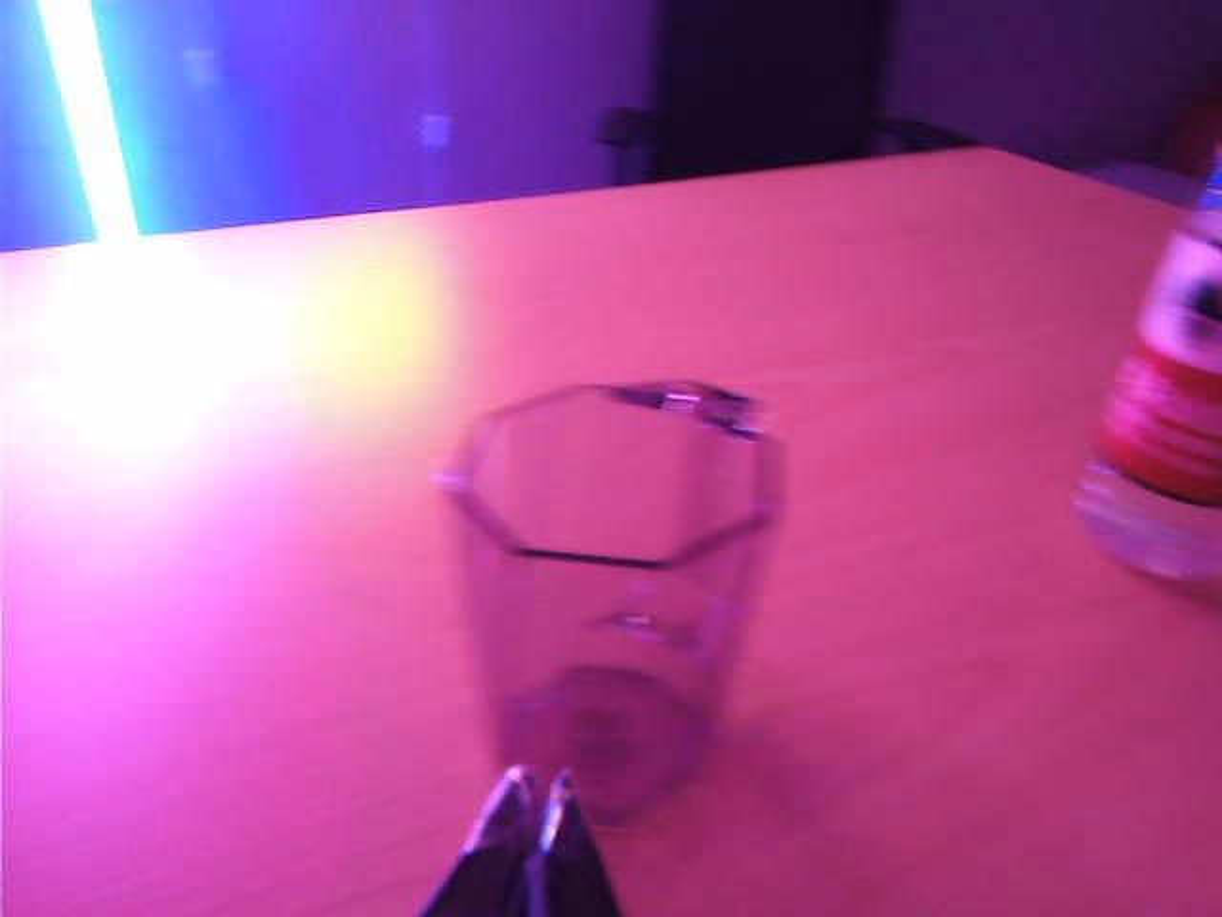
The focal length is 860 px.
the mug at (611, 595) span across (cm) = 7.3
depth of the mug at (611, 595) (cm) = 18.8
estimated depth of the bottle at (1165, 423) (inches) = 12.5
